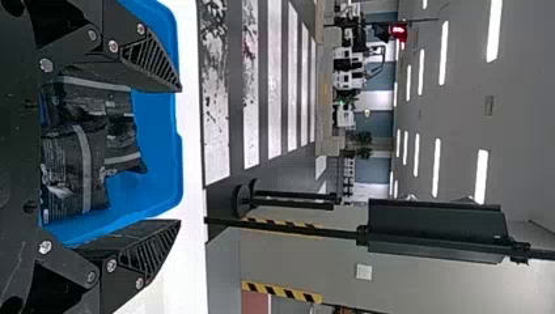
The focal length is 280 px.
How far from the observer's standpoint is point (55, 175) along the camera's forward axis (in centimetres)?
31.0

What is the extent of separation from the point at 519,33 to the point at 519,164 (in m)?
1.429

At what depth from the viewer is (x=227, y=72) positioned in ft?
7.879

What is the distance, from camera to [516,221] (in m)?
2.713

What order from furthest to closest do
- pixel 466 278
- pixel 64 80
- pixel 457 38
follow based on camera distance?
pixel 457 38, pixel 466 278, pixel 64 80

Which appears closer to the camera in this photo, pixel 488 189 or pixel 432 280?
pixel 432 280

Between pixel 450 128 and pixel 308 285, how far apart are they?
13.355 ft

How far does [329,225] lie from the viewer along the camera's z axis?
2.576 metres

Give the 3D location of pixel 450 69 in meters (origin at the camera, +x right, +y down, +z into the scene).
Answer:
(3.169, -1.578, 5.145)

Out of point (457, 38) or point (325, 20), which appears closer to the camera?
point (457, 38)

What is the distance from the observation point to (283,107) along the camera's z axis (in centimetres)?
406.2

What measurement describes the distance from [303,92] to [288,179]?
1.793 meters

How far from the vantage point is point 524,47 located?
9.632 ft

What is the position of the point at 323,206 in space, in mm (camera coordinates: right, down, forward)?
(401, 438, 2470)

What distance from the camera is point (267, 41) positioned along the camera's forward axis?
3.308m

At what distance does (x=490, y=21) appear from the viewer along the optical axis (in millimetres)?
3686

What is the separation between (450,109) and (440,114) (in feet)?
1.952
